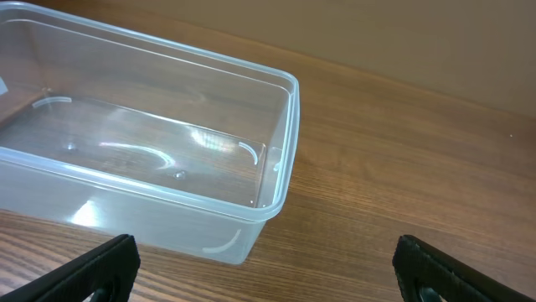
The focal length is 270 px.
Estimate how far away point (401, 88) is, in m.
0.568
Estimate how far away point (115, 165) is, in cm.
27.9
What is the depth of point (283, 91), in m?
0.296
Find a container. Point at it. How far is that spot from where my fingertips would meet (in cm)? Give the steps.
Where the fingertips would meet: at (266, 248), depth ≈ 9.5 cm
Container: at (149, 122), depth ≈ 33.6 cm
Forward = object depth - fingertip depth = 33.6 - 9.5 = 24.1 cm
Right of the fingertips ≈ -14.7 cm
Down from the fingertips ≈ -7.1 cm
Distance = sqrt(forward^2 + right^2 + down^2) = sqrt(24.1^2 + (-14.7)^2 + (-7.1)^2) = 29.1 cm
